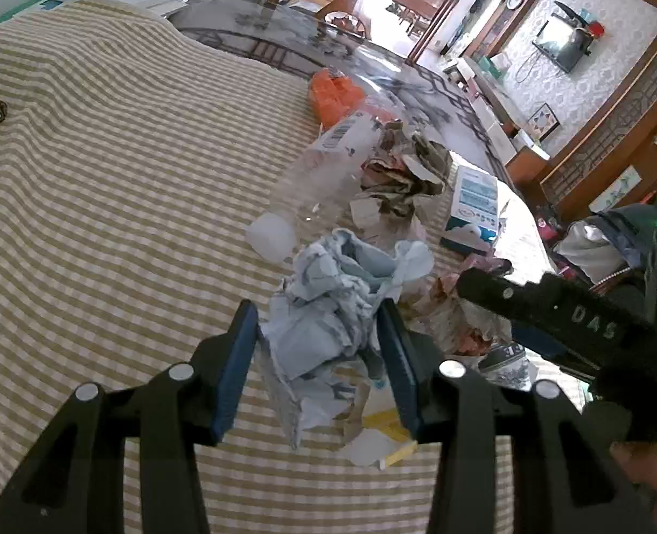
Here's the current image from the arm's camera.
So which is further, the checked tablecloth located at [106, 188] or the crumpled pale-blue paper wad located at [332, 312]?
The checked tablecloth
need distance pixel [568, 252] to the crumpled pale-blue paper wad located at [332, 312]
About 90.8 centimetres
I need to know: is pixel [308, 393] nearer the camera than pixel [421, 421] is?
No
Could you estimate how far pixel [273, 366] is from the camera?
About 10.7 centimetres
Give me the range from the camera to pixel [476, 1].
About 331.8 centimetres
